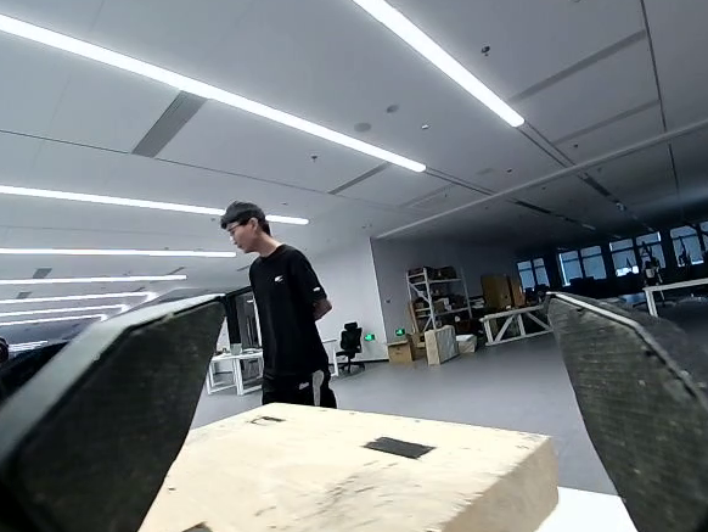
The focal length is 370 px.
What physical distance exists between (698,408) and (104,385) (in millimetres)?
89

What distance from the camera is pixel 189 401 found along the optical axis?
81 millimetres

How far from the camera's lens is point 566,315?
0.279ft

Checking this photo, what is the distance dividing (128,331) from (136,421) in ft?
0.051

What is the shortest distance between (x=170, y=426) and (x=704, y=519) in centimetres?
9.1

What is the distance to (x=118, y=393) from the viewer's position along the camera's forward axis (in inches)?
2.39

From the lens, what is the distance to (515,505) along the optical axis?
19.1 cm

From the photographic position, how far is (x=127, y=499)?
0.203ft

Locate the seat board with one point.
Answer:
[352, 480]

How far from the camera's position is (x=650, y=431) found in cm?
5.8

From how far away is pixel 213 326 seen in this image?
9.1 cm

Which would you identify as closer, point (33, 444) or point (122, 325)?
point (33, 444)

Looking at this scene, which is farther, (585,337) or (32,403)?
(585,337)

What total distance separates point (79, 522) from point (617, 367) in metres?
0.091

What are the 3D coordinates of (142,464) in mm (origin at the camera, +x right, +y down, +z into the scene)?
(-37, 35, 66)

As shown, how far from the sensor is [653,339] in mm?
59

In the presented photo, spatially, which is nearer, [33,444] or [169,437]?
[33,444]

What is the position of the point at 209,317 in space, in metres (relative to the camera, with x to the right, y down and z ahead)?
(-0.034, 0.012, 0.089)
